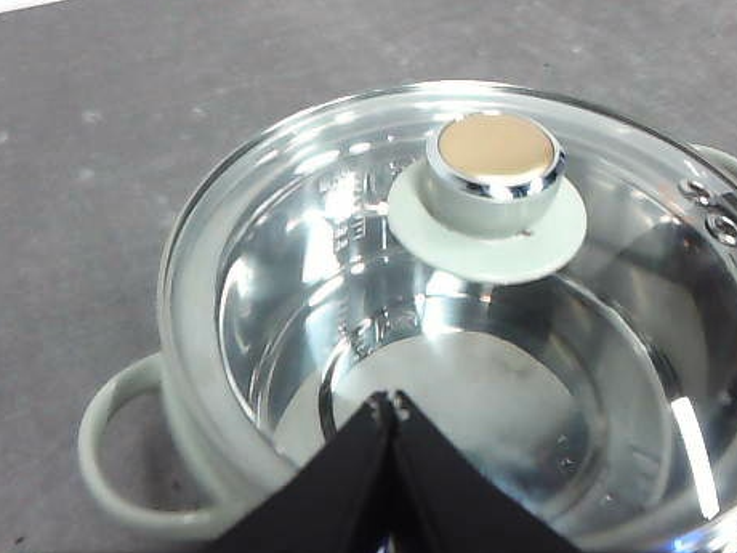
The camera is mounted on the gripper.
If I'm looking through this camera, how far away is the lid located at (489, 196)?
~22.5 cm

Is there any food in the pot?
No, it looks empty

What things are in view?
A pale green pot with a glass lid on a grey surface, and part of a dark gripper.

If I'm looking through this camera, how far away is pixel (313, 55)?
~64.7 cm

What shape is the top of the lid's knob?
Round, like a disc

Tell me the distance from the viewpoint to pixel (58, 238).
~48.7 cm

